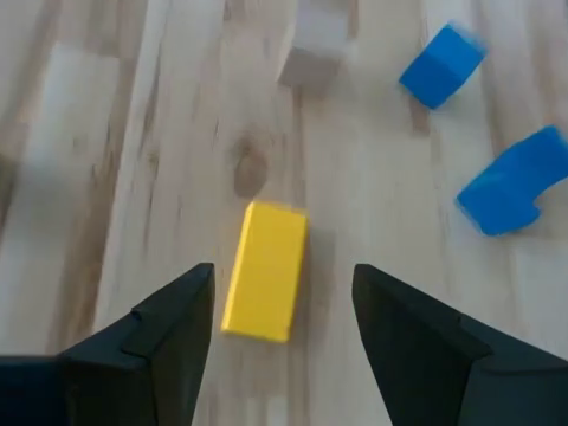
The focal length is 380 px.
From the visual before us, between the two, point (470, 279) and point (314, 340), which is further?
point (470, 279)

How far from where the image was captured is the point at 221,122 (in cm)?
20.7

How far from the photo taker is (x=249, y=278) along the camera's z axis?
0.555ft

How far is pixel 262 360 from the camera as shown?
6.90 inches

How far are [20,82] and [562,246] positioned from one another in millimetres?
320

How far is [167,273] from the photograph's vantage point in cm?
17.5

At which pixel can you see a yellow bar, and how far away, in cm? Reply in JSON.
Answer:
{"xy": [265, 271], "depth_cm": 17.2}

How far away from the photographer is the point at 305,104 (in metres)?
0.226

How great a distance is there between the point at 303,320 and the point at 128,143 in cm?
12.4

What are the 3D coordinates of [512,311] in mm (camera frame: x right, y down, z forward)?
(126, 55, 219)

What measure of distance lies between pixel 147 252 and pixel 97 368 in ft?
0.476

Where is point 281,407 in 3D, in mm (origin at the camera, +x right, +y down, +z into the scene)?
(-1, 88, 171)

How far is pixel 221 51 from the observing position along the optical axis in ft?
0.727

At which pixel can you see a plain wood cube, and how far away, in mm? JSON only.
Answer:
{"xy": [315, 57], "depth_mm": 204}

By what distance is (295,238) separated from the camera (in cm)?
18.0

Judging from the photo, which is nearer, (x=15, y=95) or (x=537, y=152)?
(x=15, y=95)

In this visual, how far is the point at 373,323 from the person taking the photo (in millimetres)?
94

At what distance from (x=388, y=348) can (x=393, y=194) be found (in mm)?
147
